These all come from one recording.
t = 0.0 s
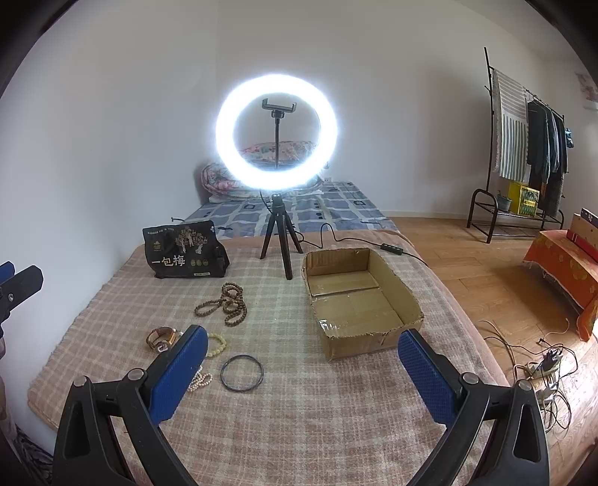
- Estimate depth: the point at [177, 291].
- approximately 20.2 inches
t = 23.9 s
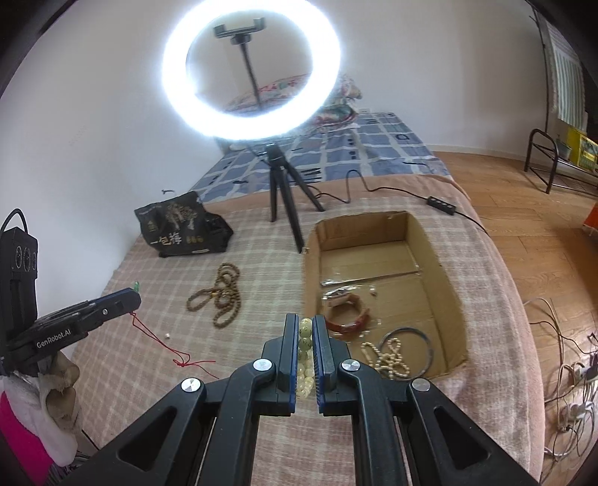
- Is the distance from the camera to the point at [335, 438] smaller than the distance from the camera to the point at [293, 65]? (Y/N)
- Y
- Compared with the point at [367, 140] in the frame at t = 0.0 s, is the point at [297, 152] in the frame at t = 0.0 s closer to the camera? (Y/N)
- Y
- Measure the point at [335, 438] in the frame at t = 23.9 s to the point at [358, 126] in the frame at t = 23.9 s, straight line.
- approximately 48.4 inches
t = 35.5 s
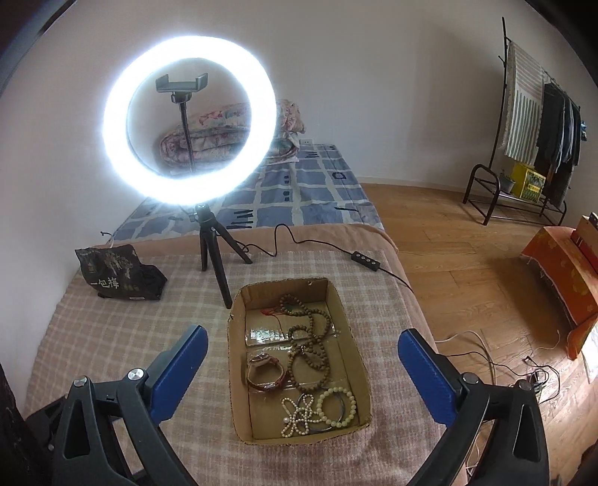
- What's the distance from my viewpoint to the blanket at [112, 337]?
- approximately 13.9 inches
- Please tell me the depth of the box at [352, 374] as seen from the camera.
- approximately 12.0 inches
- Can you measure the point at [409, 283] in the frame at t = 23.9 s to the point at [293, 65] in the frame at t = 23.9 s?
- approximately 60.0 inches
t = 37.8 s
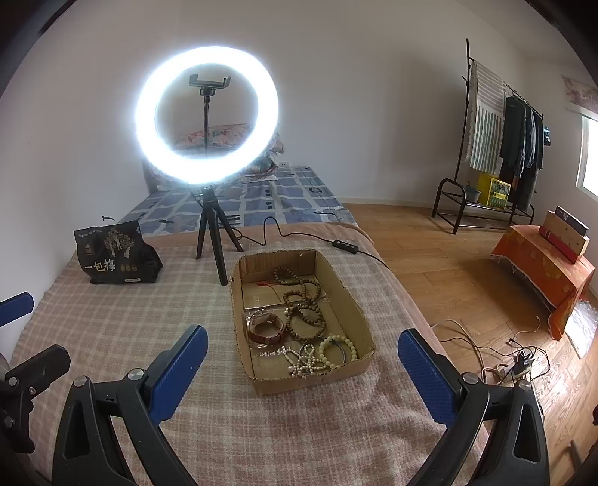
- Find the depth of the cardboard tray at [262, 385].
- approximately 9.2 inches
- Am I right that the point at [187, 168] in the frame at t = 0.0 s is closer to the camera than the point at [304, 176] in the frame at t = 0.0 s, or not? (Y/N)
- N
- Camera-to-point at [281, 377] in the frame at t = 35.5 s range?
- approximately 12.1 inches
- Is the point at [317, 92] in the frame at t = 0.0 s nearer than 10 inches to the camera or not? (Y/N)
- N
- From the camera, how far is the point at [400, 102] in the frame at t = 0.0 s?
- approximately 54.6 inches
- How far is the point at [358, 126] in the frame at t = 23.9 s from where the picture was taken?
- approximately 40.0 inches
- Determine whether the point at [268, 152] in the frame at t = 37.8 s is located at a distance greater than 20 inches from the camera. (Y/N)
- Y
